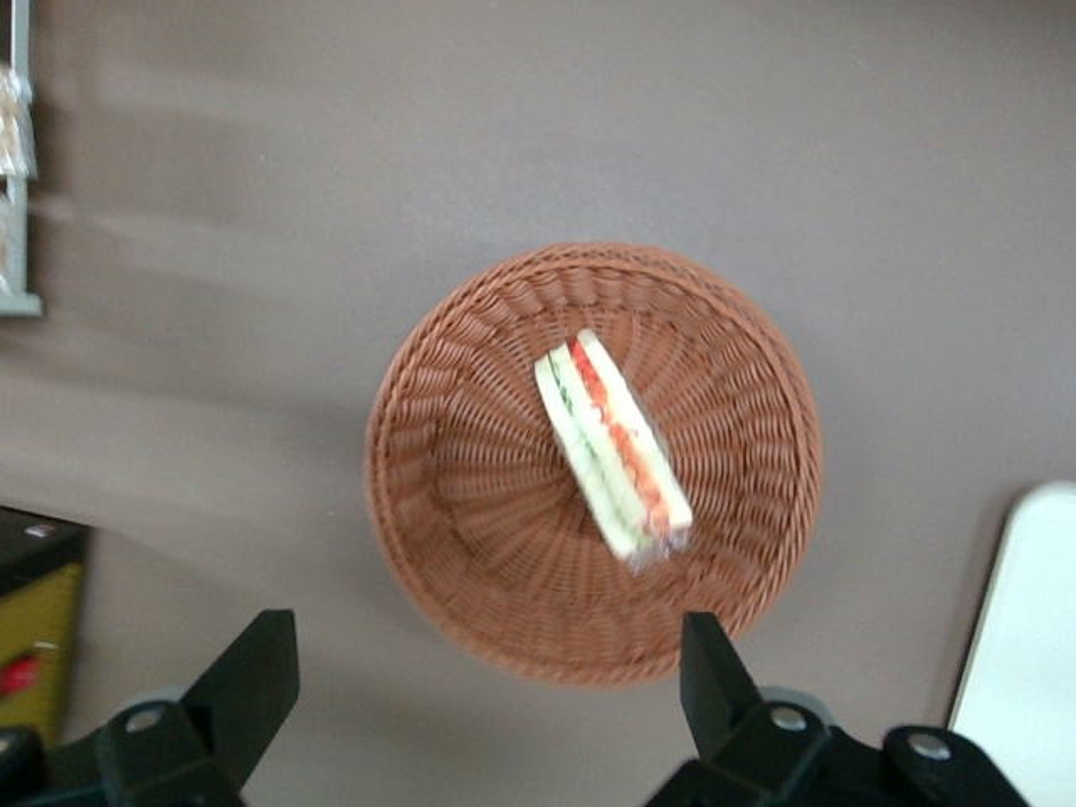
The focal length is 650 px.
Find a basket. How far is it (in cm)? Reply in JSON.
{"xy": [453, 523], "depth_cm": 46.8}
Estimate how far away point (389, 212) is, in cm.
45.1
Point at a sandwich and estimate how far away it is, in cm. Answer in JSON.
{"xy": [609, 446], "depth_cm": 37.2}
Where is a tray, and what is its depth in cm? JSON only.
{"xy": [1034, 656], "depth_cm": 49.2}
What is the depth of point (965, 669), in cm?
49.0
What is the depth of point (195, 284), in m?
0.457
